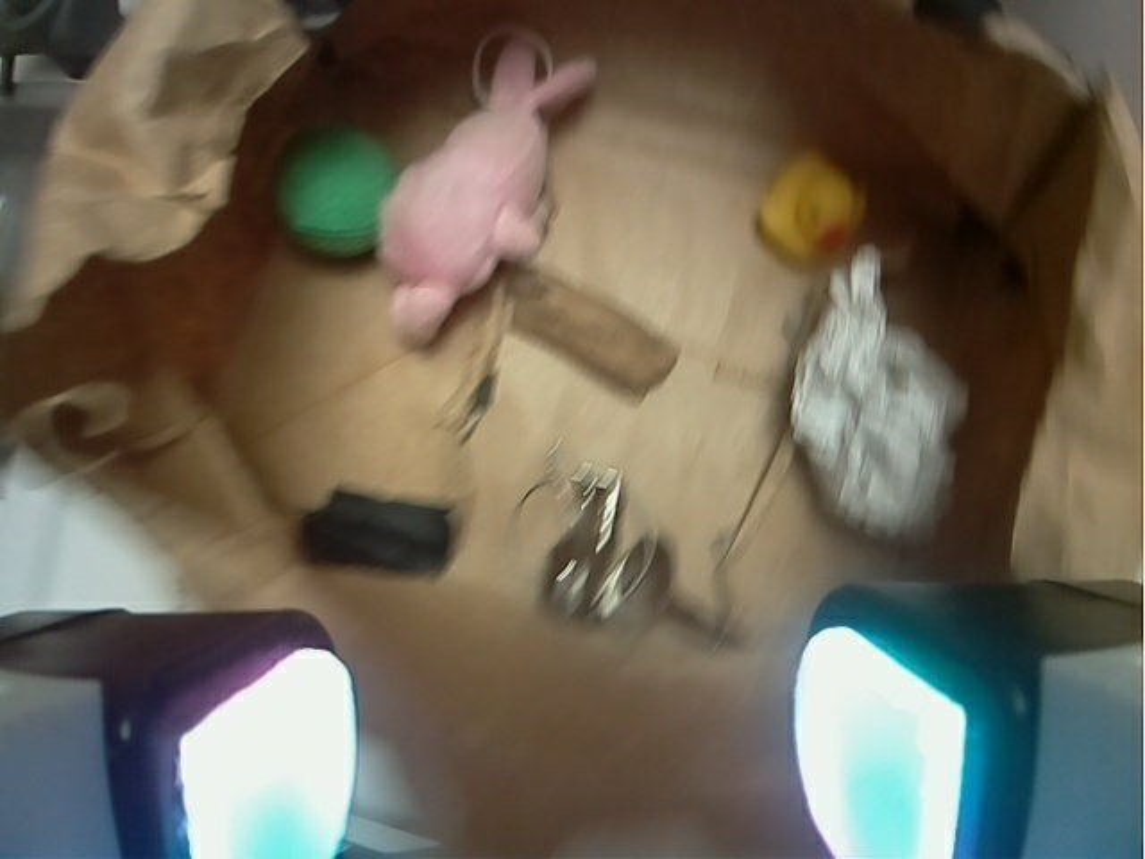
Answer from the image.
Query: width of the white paper?
Result: about 1.9 inches
Query: Estimate the distance from the camera to the brown paper bag.
Result: about 4.6 inches
Query: Between the white paper and the wooden stick, what's closest to the camera?
Result: the white paper
